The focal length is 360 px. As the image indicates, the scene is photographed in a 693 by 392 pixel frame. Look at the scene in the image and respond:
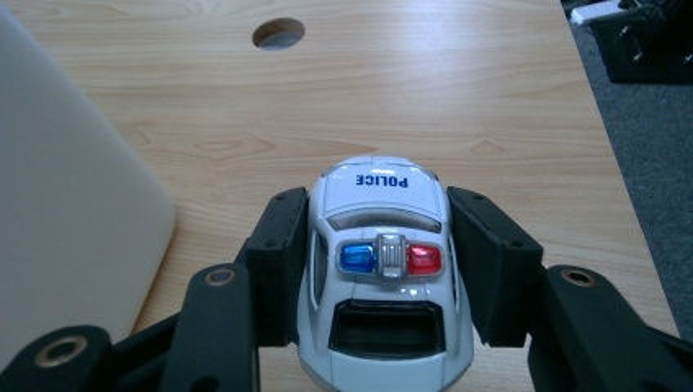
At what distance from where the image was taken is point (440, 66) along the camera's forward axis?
282mm

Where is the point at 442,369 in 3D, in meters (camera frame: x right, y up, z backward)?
(0.019, -0.035, -0.071)

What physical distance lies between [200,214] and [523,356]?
0.655 feet

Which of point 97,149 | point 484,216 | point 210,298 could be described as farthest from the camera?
point 97,149

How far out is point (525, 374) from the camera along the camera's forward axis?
16.5 cm

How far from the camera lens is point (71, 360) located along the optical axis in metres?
0.051

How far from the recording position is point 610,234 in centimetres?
19.7

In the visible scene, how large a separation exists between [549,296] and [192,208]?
21.7 cm

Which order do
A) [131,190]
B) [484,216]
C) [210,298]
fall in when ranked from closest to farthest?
[210,298] → [484,216] → [131,190]

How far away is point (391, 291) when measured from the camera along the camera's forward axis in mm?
76

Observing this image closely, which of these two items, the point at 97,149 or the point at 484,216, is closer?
the point at 484,216

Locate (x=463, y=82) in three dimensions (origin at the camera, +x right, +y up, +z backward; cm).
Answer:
(9.0, 8.6, -27.1)

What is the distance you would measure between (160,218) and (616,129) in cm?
121.1

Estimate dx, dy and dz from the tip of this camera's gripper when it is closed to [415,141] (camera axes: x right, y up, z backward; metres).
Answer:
(0.039, 0.044, -0.132)

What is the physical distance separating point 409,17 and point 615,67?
3.709 ft

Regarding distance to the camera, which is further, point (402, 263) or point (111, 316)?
point (111, 316)

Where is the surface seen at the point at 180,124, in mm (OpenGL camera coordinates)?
(-128, 55, -275)

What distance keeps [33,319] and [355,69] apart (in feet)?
0.822

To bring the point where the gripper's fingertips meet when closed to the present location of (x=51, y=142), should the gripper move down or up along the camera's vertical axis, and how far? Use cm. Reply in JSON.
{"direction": "up", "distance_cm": 2.6}

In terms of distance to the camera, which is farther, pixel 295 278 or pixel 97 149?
pixel 97 149

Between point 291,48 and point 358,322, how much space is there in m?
0.289

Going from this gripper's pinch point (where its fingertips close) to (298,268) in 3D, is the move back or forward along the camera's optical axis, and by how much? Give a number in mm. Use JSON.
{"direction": "back", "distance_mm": 30}

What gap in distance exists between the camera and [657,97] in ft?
3.452

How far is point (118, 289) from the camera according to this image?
172 millimetres

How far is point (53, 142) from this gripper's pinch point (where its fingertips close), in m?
0.125

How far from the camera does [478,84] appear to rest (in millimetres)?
268

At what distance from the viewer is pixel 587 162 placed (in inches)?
8.77
